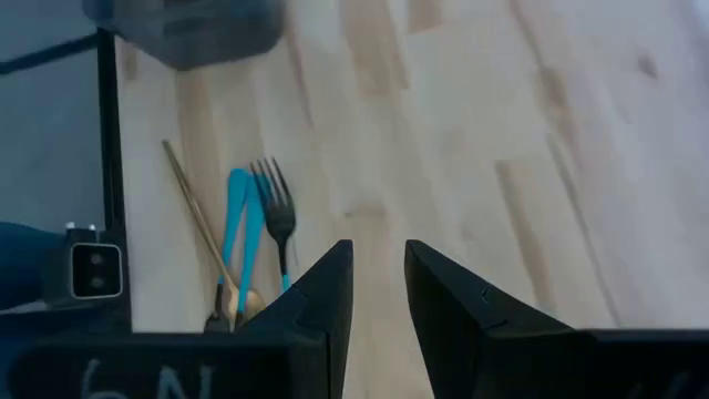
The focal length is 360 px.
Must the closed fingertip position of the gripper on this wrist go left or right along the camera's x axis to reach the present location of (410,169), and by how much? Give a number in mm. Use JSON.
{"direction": "right", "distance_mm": 35}

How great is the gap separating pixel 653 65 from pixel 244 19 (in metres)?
0.314

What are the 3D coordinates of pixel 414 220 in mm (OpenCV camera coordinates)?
(48, 18, 278)

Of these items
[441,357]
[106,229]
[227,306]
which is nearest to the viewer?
[441,357]

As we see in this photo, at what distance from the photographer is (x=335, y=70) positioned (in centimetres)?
31.5

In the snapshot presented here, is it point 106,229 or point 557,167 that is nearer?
point 557,167

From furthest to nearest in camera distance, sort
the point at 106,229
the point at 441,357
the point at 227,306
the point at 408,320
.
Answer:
the point at 106,229 → the point at 227,306 → the point at 408,320 → the point at 441,357

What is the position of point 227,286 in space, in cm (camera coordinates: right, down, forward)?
(-10.1, 7.2, 29.2)

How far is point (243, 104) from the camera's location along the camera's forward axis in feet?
1.066

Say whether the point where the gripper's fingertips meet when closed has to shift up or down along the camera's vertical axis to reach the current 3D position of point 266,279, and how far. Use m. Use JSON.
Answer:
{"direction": "down", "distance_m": 0.048}

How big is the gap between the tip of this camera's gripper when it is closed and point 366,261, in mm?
172

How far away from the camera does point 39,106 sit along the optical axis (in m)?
1.425

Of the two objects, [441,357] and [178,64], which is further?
[178,64]

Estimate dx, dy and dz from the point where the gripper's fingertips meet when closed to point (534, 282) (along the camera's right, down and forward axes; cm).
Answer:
(11.9, 4.2, 14.5)

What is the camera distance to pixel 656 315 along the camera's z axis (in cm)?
23.7

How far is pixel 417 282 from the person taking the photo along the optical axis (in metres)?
0.094

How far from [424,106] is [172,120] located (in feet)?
0.757

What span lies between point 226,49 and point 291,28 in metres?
0.063

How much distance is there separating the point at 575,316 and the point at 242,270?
0.810ft

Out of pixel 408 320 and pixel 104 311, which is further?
pixel 104 311

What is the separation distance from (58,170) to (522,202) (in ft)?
5.345

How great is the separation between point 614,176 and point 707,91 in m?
0.091

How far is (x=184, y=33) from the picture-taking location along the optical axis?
0.289 metres

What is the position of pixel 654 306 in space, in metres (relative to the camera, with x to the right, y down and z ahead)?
(0.202, 0.073, 0.238)

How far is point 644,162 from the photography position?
0.842 ft

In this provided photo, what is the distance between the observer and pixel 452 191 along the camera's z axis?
27.7cm

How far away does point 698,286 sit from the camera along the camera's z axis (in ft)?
0.775
